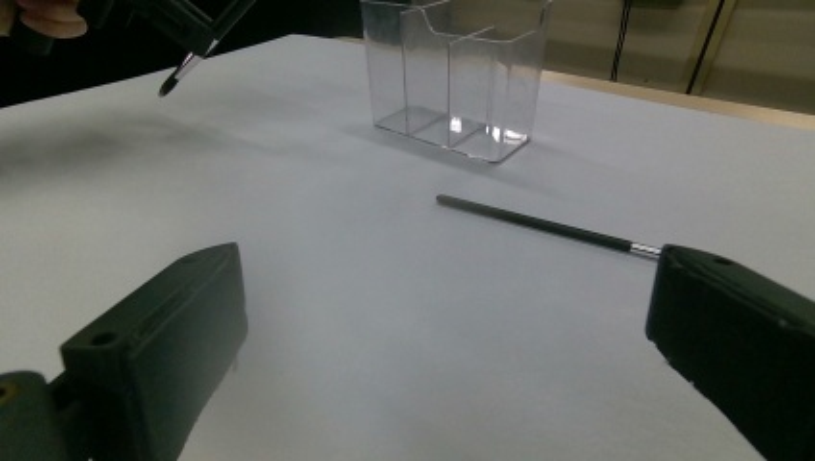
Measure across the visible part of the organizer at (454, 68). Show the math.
True size ≈ 13.2 cm
Edge pixels: (370, 79), (539, 83)
Apparent size = √((539 − 370)² + (83 − 79)²) = 169 px
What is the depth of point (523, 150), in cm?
31.9
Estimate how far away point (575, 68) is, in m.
1.419
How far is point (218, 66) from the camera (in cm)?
54.7
